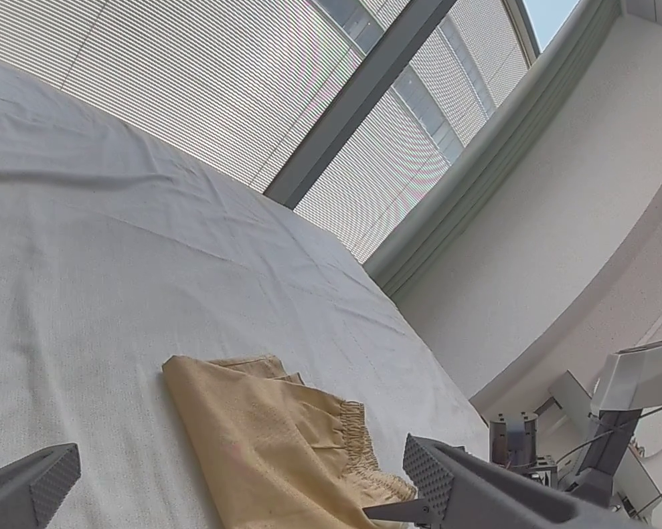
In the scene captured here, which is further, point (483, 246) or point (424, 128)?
point (483, 246)

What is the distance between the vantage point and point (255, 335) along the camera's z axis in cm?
50.4

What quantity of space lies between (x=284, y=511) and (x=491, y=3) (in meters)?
2.197

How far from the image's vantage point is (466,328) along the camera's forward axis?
204.3cm

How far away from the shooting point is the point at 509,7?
5.271 ft

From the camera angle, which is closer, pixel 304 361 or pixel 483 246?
pixel 304 361

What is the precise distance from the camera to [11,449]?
15.0 cm

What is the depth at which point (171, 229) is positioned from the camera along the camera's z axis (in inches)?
22.41

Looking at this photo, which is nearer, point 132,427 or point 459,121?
point 132,427

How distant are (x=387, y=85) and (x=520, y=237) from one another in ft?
3.937

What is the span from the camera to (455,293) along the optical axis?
2.115 metres

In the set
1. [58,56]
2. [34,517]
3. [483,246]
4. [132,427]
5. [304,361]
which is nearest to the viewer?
[34,517]

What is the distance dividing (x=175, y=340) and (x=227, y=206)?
2.019 feet

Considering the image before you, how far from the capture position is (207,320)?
44.4 cm

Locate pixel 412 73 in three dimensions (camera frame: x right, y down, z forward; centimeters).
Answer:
(40.8, -86.3, 151.6)

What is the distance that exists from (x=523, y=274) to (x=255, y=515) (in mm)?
2093

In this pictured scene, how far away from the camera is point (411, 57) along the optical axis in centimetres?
139.6

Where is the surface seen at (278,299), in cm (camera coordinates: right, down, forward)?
(-10.1, 6.7, 66.8)

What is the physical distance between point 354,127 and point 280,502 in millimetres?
1462

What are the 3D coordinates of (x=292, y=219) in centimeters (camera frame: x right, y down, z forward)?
(-15.0, -17.8, 137.1)

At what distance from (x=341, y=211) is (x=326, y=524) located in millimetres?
1592

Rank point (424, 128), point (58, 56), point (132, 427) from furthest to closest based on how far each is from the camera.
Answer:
point (424, 128), point (58, 56), point (132, 427)

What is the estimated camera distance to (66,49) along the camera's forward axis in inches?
29.92
